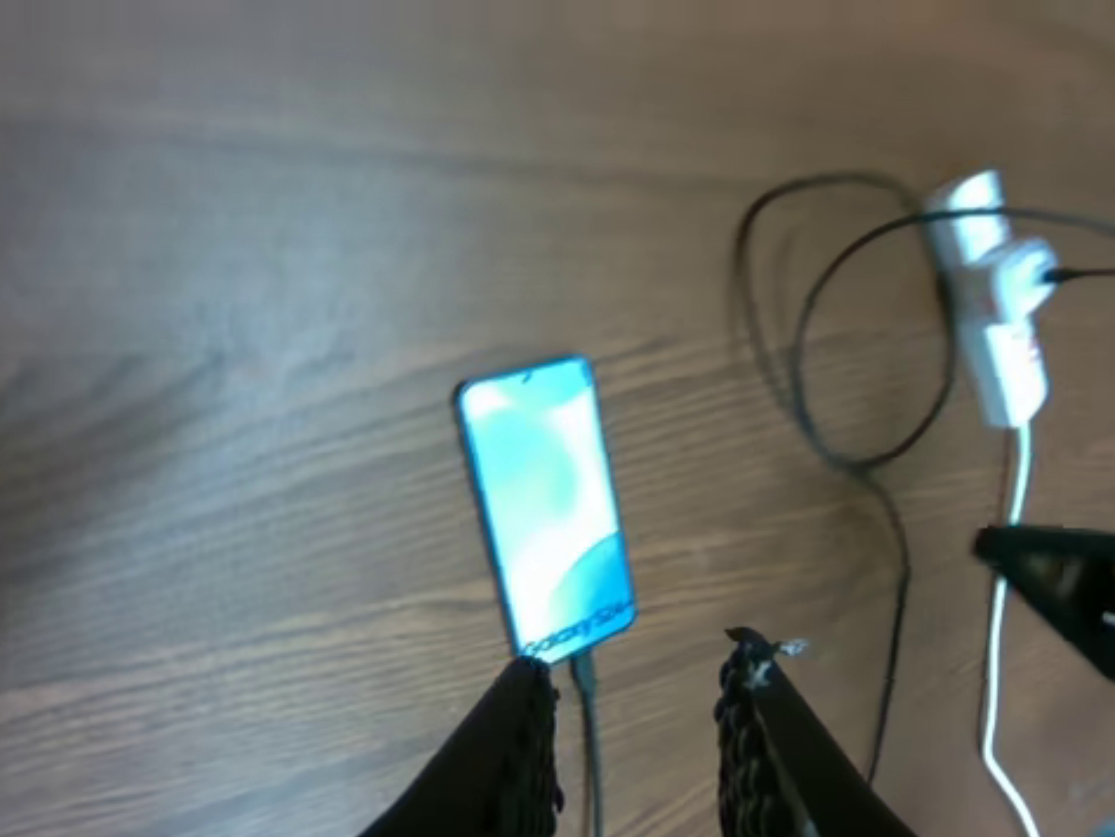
If the phone near (529, 409) is towed to the right on screen, is it being pulled toward the white adapter near (1000, 262)?

Yes

Exchanging the white adapter near (1000, 262) with the phone near (529, 409), does the phone near (529, 409) travel toward the image's right or left side?

Right

